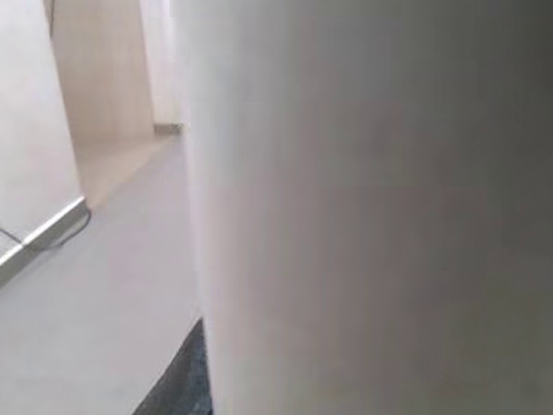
- Work out how far the surface at [422, 377] is from the camera's viewpoint. Reply in plain English.
- From where the picture was taken, the surface at [422, 377] is about 0.055 meters away.
- Work out how far the surface at [519, 368] is from the camera's viewpoint. Reply in plain English.
- From where the picture was taken, the surface at [519, 368] is about 0.053 meters away.
- Work out how far the surface at [290, 105] is from the camera's viewpoint. Reply in plain English.
- From where the picture was taken, the surface at [290, 105] is about 0.051 meters away.
- Work out how far the surface at [386, 48] is from the camera's viewpoint. Reply in plain English.
- From where the picture was taken, the surface at [386, 48] is about 0.047 meters away.
- Work out how far the surface at [438, 73] is from the camera's viewpoint. Reply in plain English.
- From where the picture was taken, the surface at [438, 73] is about 0.047 meters away.
- Work out how far the surface at [330, 45] is from the camera's viewpoint. Reply in plain English.
- From where the picture was taken, the surface at [330, 45] is about 0.049 meters away.
- I want to know how far the surface at [270, 369] is from the camera. Reply in plain English.
- The photo places the surface at [270, 369] at a depth of 0.060 meters.
